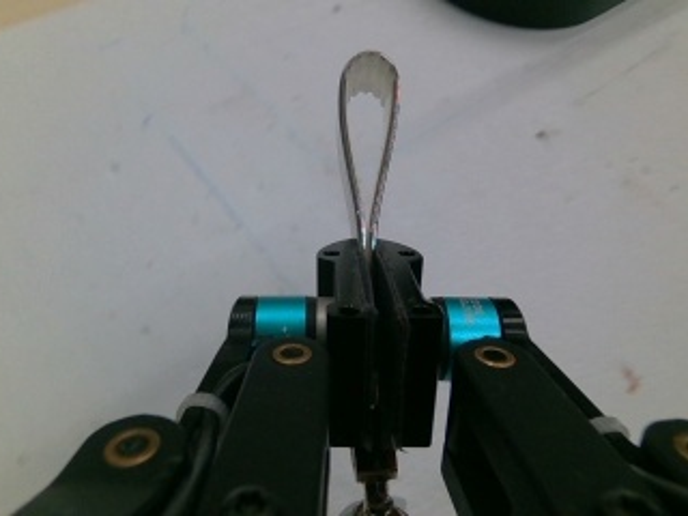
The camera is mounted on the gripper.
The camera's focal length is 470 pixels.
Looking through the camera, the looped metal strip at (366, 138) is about 25.2 centimeters away.
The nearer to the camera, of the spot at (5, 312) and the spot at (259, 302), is the spot at (259, 302).
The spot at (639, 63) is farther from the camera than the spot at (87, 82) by 6.0 centimeters.
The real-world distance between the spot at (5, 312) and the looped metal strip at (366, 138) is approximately 18.8 centimeters.
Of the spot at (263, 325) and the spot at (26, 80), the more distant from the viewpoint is the spot at (26, 80).
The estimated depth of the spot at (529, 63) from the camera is 29.8 centimeters.
